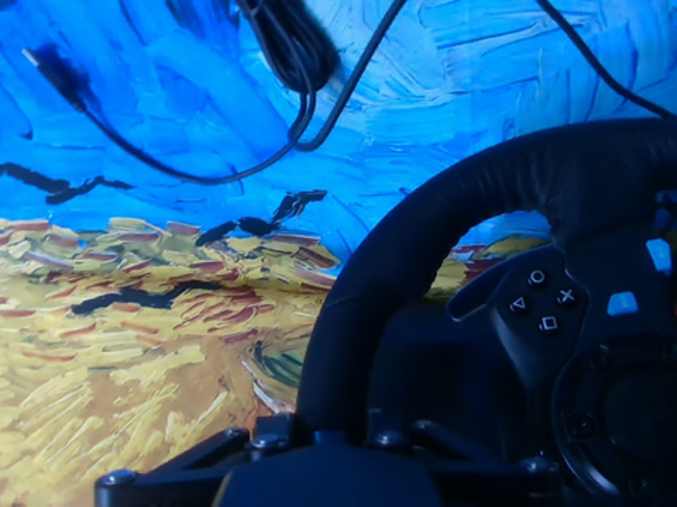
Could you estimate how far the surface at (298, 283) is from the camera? 414 millimetres
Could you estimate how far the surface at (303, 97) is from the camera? 345 millimetres
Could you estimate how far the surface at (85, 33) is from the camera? 364 millimetres
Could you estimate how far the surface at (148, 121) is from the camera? 382 millimetres
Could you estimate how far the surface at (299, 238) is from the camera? 400 millimetres
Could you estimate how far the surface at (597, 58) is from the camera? 325 millimetres
